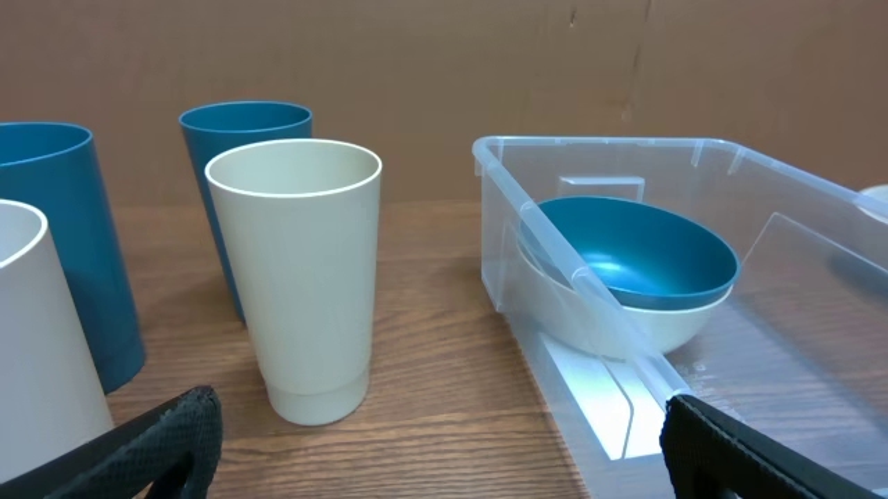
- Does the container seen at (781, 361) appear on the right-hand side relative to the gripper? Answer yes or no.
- yes
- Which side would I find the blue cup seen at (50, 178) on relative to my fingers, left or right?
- Left, I think.
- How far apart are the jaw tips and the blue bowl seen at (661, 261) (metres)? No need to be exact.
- That's about 0.37 m.
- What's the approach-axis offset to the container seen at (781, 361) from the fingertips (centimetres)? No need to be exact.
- 22 cm along the approach axis.
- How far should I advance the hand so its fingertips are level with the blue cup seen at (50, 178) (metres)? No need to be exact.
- Still 0.15 m.
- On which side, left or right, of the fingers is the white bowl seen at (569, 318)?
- Right for the white bowl seen at (569, 318).
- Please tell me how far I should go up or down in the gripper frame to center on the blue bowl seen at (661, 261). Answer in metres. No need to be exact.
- Move 0.12 m down.
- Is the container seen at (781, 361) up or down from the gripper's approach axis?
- Shift down.
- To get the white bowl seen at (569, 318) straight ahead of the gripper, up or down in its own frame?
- It's down.
